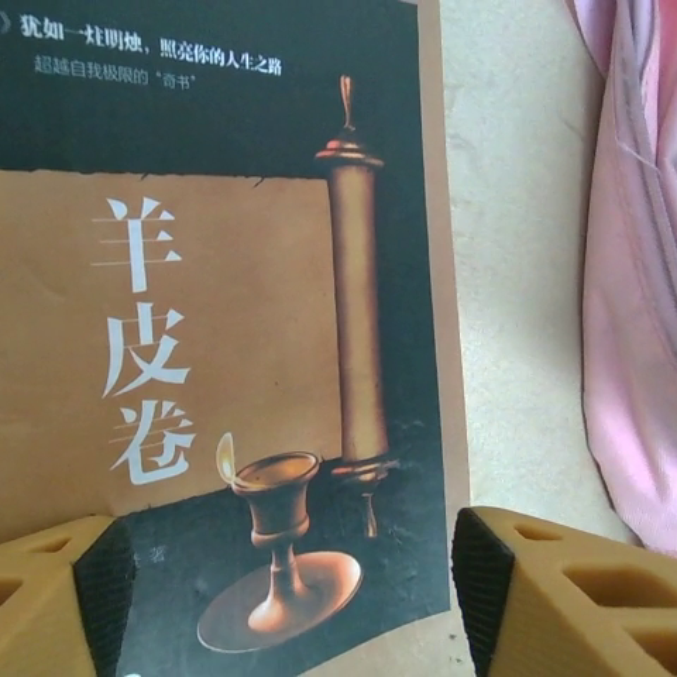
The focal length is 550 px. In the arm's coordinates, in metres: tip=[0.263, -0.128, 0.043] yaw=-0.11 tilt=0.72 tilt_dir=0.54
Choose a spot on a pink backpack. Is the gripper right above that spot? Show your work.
Pink backpack: at (662, 247)
Where the gripper would land: (241, 512)
Offset right in the image ≈ 0.141 m
Offset up in the image ≈ 0.058 m
Image right, in the arm's axes = (cos(yaw), sin(yaw)) = (cos(-0.11), sin(-0.11)) = (0.994, -0.110)
Image up, in the arm's axes = (-sin(yaw), cos(yaw)) = (0.110, 0.994)
Move = offset right × image right + offset up × image up = 0.141 × (0.994, -0.110) + 0.058 × (0.110, 0.994) = (0.147, 0.042) m
Goal = tip + move = (0.263, -0.128) + (0.147, 0.042) = (0.410, -0.086) m
Length of the move = √(0.147² + 0.042²) = 0.153 m
Lined up (within 0.02 m)? 0.153 ≥ 0.02, so no
